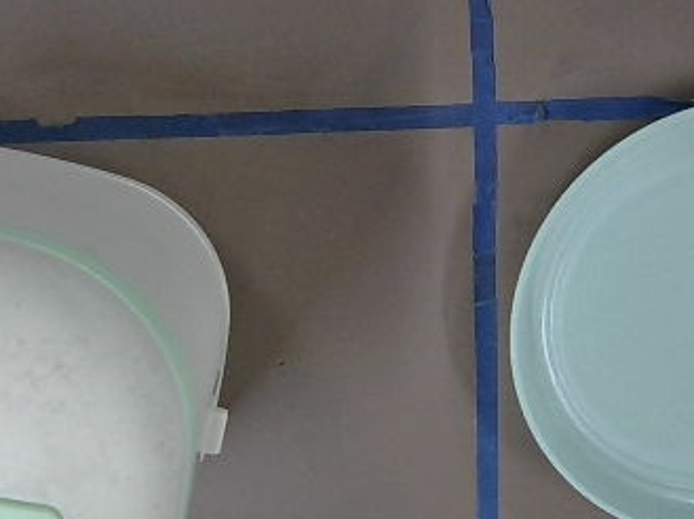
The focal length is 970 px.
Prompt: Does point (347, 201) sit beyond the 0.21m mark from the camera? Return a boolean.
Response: True

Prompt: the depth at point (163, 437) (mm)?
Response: 271mm

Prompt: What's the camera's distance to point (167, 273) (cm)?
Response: 32.2cm

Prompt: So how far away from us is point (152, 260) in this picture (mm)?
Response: 319mm

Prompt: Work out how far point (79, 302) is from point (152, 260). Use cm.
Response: 5.8cm

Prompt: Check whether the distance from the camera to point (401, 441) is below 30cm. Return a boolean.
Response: False

